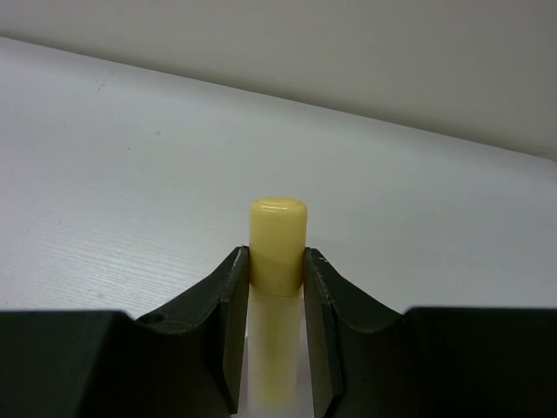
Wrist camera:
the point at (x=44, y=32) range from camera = 40.9 centimetres.
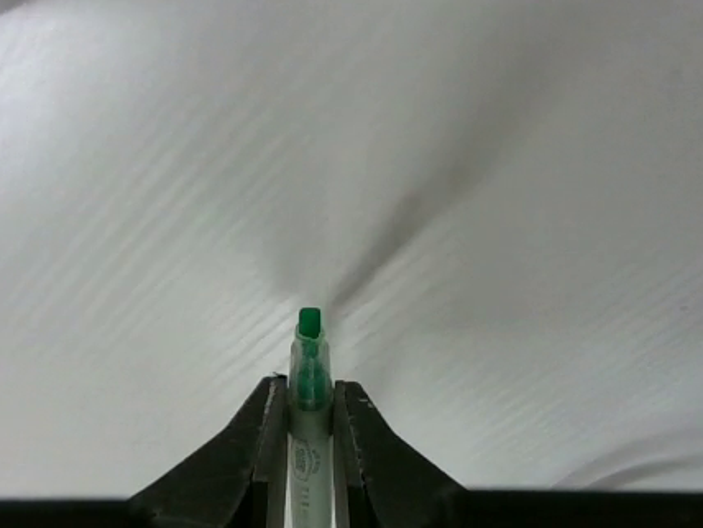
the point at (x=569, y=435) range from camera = 18.8 centimetres.
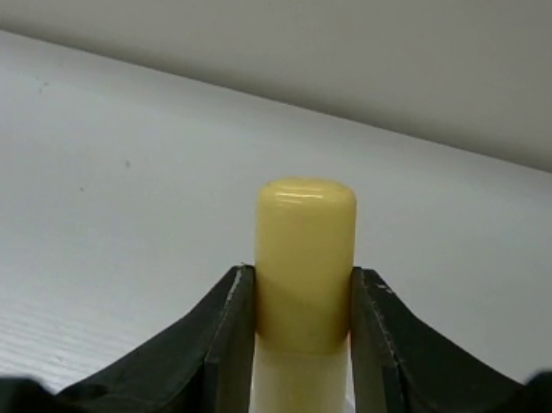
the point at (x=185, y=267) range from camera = 37.9 centimetres.
